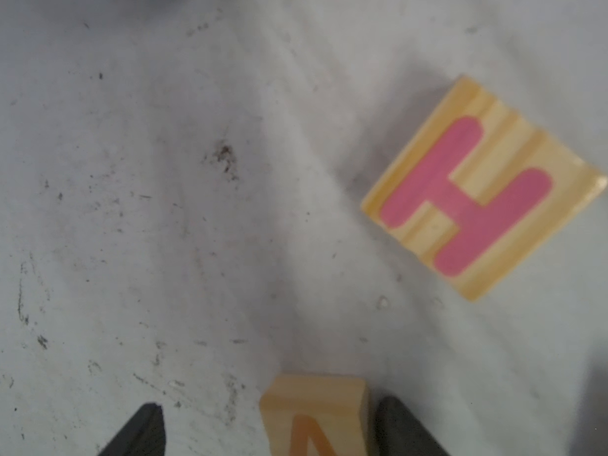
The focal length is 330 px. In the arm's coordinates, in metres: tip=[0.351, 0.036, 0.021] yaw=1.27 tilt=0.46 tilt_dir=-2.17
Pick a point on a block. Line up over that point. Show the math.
Block: pixel (317, 440)
Spot straight below the gripper: (272, 415)
Error right in the image: about 0.014 m
Error up in the image: about -0.002 m
Image right, in the arm's axes = (cos(yaw), sin(yaw)) = (cos(1.27), sin(1.27)) = (0.296, 0.955)
Image up, in the arm's axes = (-sin(yaw), cos(yaw)) = (-0.955, 0.296)
Move = error right * image right + error up * image up = 0.014 * (0.296, 0.955) + (-0.002) * (-0.955, 0.296) = (0.006, 0.013) m
New position = tip + move = (0.351, 0.036) + (0.006, 0.013) = (0.357, 0.049) m
Length of the move = sqrt(0.006^2 + 0.013^2) = 0.014 m
Lined up already (within 0.02 m)? 0.014 < 0.02, so yes
